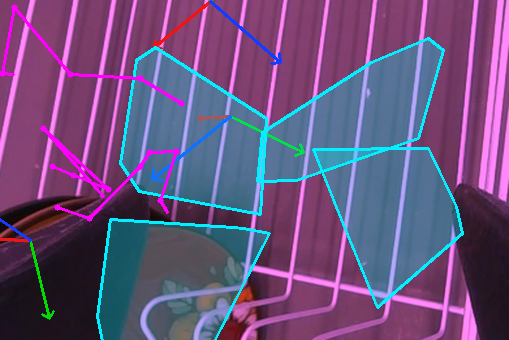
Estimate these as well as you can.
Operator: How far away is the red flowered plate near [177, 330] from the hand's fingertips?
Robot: 7.6in
